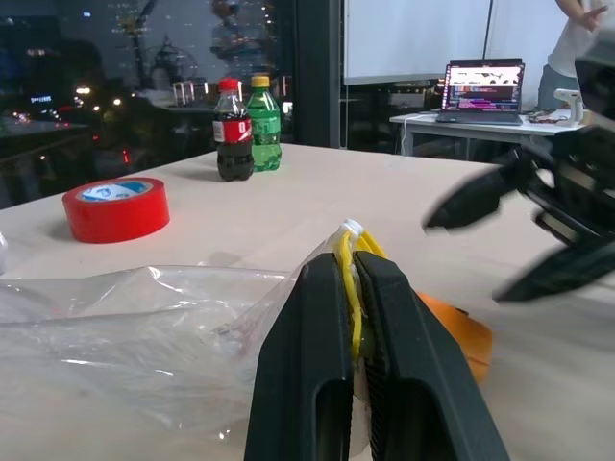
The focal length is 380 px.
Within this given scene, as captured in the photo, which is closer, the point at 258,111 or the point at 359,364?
the point at 359,364

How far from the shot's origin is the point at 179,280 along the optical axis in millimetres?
325

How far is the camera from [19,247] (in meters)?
0.411

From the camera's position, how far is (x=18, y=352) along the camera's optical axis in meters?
0.236

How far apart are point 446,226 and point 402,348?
7.62 inches

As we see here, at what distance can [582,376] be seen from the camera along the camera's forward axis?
0.704 feet

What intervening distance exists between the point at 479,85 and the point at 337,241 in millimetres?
1593

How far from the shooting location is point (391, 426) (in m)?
0.063

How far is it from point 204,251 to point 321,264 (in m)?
0.323

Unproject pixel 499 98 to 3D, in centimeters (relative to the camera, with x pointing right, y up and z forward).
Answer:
(72.0, 51.7, 141.2)

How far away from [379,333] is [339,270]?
0.85 inches

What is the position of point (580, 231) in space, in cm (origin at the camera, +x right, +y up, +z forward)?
(14.7, 0.2, 20.3)

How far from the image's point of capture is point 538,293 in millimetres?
196

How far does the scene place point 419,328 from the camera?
0.067 metres

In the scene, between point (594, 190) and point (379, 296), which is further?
point (594, 190)

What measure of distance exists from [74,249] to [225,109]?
0.940ft

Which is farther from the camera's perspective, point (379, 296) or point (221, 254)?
point (221, 254)

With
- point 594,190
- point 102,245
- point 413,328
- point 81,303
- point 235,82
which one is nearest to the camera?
point 413,328

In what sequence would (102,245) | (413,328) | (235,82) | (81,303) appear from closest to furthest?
(413,328), (81,303), (102,245), (235,82)

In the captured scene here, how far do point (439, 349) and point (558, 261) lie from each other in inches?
6.52

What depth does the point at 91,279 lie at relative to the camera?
33.5cm

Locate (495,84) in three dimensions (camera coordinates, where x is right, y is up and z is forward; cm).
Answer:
(70.5, 57.1, 141.1)

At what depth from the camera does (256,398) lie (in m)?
0.061
